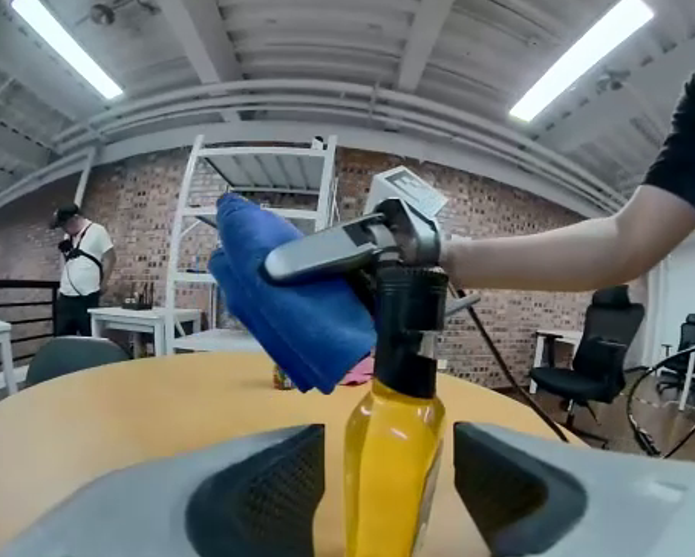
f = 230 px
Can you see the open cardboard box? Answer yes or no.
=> No
Where in the image do you see a bottle, and how far from the camera (in cm)?
=> (392, 482), 7 cm
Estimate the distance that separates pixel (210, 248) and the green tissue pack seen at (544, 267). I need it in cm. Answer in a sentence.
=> The camera can't see the green tissue pack from here.
What's the z-distance of pixel (385, 366) from the camera in cm? Tell me briefly.
=> Around 9 cm.
